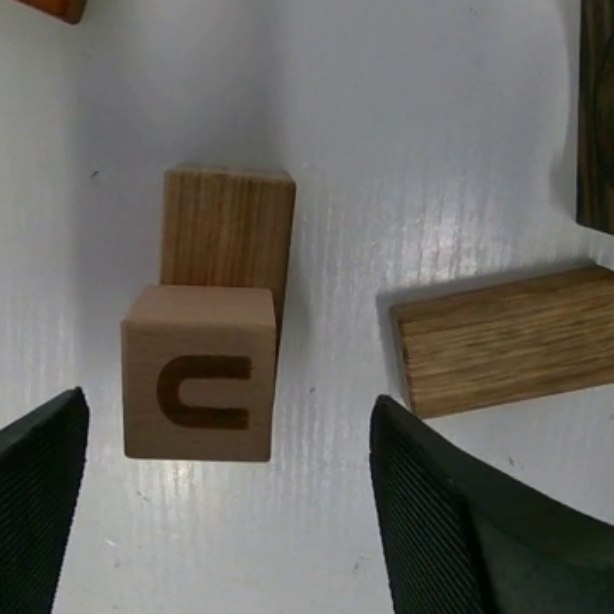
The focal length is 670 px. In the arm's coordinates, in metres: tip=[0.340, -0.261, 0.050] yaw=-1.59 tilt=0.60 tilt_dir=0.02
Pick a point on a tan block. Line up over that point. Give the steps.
Tan block: at (199, 344)
Spot straight below the gripper: (225, 407)
Gap right in the image ≈ -0.003 m
Gap up in the image ≈ 0.020 m
Image right, in the arm's axes = (cos(yaw), sin(yaw)) = (cos(-1.59), sin(-1.59)) = (-0.019, -1.000)
Image up, in the arm's axes = (-sin(yaw), cos(yaw)) = (1.000, -0.019)
Move = gap right × image right + gap up × image up = -0.003 × (-0.019, -1.000) + 0.020 × (1.000, -0.019) = (0.020, 0.003) m
Goal = tip + move = (0.340, -0.261) + (0.020, 0.003) = (0.360, -0.258) m
Length of the move = √(0.020² + 0.003²) = 0.02022 m
Lined up before moving (within 0.02 m)? 0.02022 ≥ 0.02, so no
